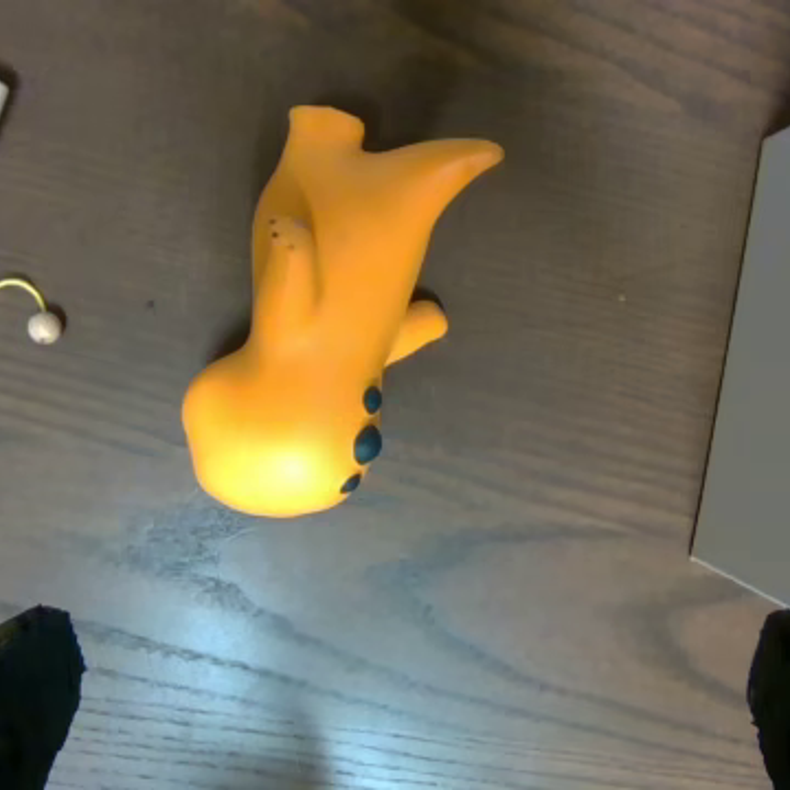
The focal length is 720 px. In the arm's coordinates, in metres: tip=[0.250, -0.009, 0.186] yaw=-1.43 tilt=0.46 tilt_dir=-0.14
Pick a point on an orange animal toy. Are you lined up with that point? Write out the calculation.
Orange animal toy: at (284, 398)
Where the gripper would land: (341, 492)
Gap right in the image ≈ -0.019 m
Gap up in the image ≈ 0.031 m
Image right, in the arm's axes = (cos(yaw), sin(yaw)) = (cos(-1.43), sin(-1.43)) = (0.140, -0.990)
Image up, in the arm's axes = (-sin(yaw), cos(yaw)) = (0.990, 0.140)
Move = gap right * image right + gap up * image up = -0.019 * (0.140, -0.990) + 0.031 * (0.990, 0.140) = (0.028, 0.023) m
New position = tip + move = (0.250, -0.009) + (0.028, 0.023) = (0.278, 0.014) m
Length of the move = sqrt(0.028^2 + 0.023^2) = 0.036 m
Lined up (within 0.02 m)? 0.036 >= 0.02, so no
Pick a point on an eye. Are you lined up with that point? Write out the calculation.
Eye: at (367, 439)
Where the gripper would land: (341, 492)
Gap right in the image ≈ 0.008 m
Gap up in the image ≈ 0.018 m
Image right, in the arm's axes = (cos(yaw), sin(yaw)) = (cos(-1.43), sin(-1.43)) = (0.140, -0.990)
Image up, in the arm's axes = (-sin(yaw), cos(yaw)) = (0.990, 0.140)
Move = gap right * image right + gap up * image up = 0.008 * (0.140, -0.990) + 0.018 * (0.990, 0.140) = (0.019, -0.005) m
New position = tip + move = (0.250, -0.009) + (0.019, -0.005) = (0.269, -0.014) m
Length of the move = sqrt(0.019^2 + (-0.005)^2) = 0.01965 m
Lined up (within 0.02 m)? 0.01965 < 0.02, so yes
